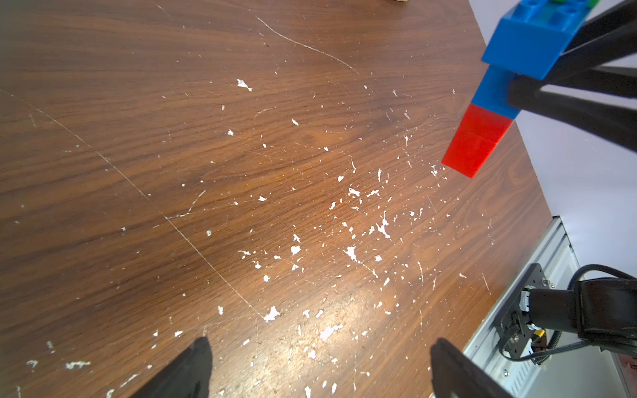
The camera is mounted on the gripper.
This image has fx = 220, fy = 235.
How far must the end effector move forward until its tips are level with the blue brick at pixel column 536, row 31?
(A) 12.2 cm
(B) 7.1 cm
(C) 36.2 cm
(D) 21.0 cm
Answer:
B
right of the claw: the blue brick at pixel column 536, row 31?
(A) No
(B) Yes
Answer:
B
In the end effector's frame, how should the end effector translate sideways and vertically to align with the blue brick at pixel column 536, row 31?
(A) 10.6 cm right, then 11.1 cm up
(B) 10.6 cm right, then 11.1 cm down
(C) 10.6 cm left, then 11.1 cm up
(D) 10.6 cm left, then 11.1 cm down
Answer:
A
